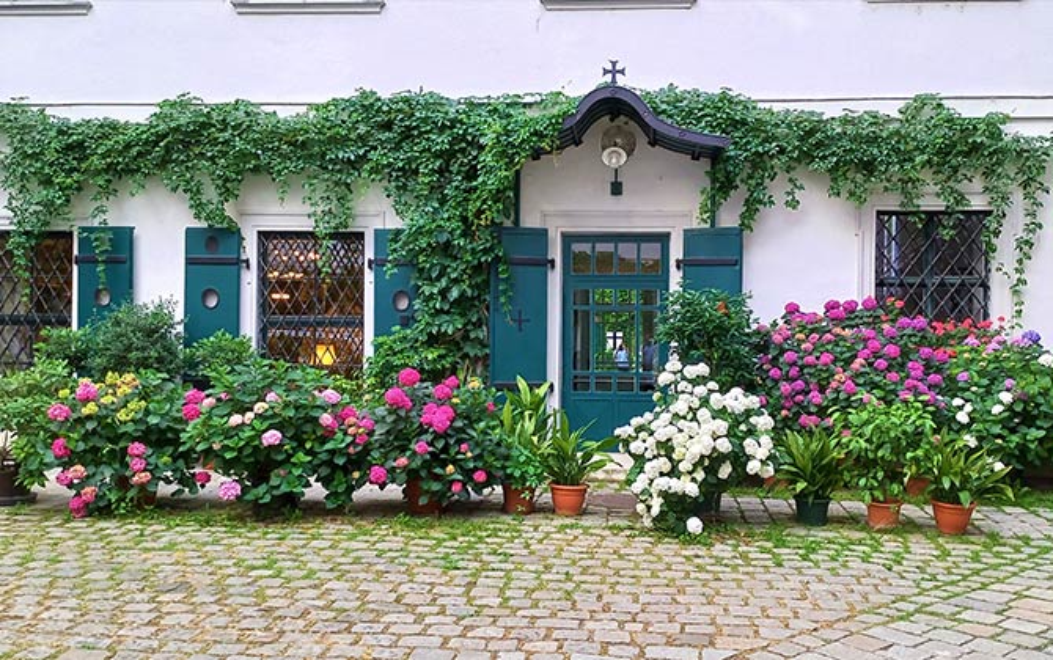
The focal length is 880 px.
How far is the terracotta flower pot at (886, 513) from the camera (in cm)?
587.5
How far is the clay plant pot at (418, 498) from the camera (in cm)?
615.6
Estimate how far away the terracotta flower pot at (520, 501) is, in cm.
623.0
